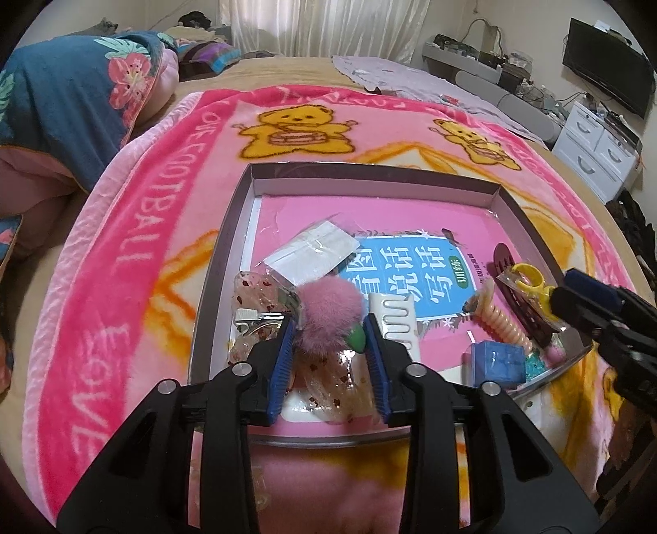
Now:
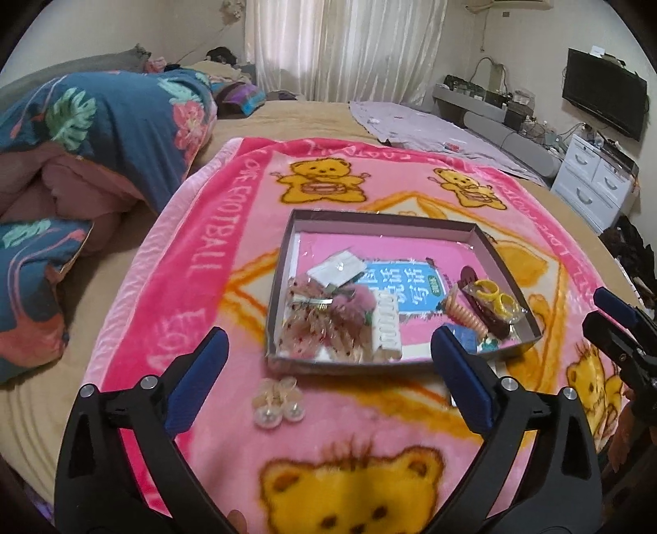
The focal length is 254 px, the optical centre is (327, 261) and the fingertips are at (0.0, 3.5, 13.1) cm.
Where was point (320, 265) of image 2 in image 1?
[287, 248]
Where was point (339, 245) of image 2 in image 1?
[318, 213]
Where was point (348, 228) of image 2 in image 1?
[330, 187]
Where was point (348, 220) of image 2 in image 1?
[329, 176]
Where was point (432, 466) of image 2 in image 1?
out of view
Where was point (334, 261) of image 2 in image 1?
[309, 238]
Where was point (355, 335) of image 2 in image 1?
[344, 371]
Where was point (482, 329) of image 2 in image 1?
[525, 340]
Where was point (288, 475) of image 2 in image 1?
out of view
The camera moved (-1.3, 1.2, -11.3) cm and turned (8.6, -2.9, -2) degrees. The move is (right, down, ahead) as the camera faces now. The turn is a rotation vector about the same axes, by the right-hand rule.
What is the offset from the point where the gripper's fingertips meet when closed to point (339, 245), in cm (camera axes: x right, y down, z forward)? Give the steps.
Match in image 1: (318, 213)
Lens distortion: small
Without the rotation = (318, 213) rotated by (-8.6, 2.9, 2) degrees = (332, 252)
Parallax in x = 332 - 339 = -7 px, too small to triangulate
Depth ~ 35.8 cm
Right of the camera = (x - centre x) * depth / focal length = (339 - 327) * 35.8 / 254 = 1.7 cm
Down from the camera = (y - centre y) * depth / focal length = (245 - 261) * 35.8 / 254 = -2.3 cm
Offset = (right, down, depth) - fingertips = (1.7, -2.3, 35.8) - (0.0, 3.5, 13.1) = (1.7, -5.8, 22.7) cm
Would closing now pinch that exact spot? no
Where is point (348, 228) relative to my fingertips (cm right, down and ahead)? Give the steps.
Match in image 1: (330, 187)
Lens distortion: small
Without the rotation = (330, 187) rotated by (-8.6, 2.9, 2) degrees = (344, 227)
Parallax in x = 344 - 348 = -4 px, too small to triangulate
Depth ~ 37.4 cm
Right of the camera = (x - centre x) * depth / focal length = (348 - 327) * 37.4 / 254 = 3.1 cm
Down from the camera = (y - centre y) * depth / focal length = (228 - 261) * 37.4 / 254 = -4.9 cm
Offset = (right, down, depth) - fingertips = (3.1, -4.9, 37.4) - (0.0, 3.5, 13.1) = (3.1, -8.4, 24.3) cm
Would closing now pinch that exact spot? no
